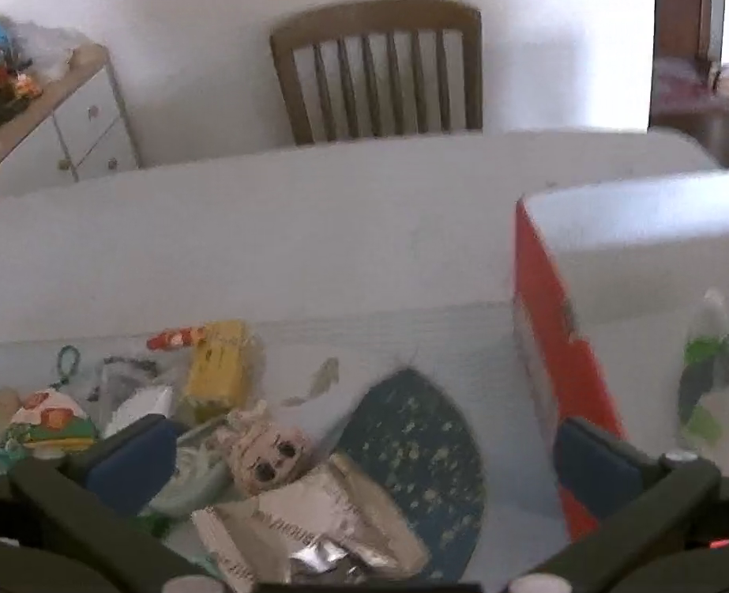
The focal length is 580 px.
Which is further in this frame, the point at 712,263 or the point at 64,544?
the point at 712,263

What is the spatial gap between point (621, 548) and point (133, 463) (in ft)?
0.281

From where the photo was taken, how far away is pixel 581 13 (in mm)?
1152

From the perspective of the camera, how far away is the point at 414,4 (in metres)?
1.116

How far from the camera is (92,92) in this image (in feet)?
3.709

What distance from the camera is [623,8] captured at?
3.722ft

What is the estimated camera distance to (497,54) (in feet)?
4.021

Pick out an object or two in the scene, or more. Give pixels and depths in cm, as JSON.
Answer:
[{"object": "chair", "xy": [378, 69], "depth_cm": 123.9}, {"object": "blue mat", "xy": [422, 441], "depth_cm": 34.3}, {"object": "doll", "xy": [268, 449], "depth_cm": 32.1}, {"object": "foil packet", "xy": [319, 528], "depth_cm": 26.5}]

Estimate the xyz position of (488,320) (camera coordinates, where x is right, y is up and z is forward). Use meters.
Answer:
(0.088, -0.017, 0.415)

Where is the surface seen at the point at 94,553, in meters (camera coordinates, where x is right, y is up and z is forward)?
(-0.033, -0.032, 0.062)

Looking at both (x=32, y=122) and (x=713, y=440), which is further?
(x=32, y=122)

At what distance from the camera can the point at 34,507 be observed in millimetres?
72

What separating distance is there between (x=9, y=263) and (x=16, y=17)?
0.945 metres

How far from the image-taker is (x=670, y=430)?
31.4 cm

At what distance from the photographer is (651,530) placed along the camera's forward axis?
0.219 feet

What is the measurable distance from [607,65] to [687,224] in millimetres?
1073

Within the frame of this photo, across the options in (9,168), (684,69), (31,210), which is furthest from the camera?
(684,69)

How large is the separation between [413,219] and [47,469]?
46.7 centimetres
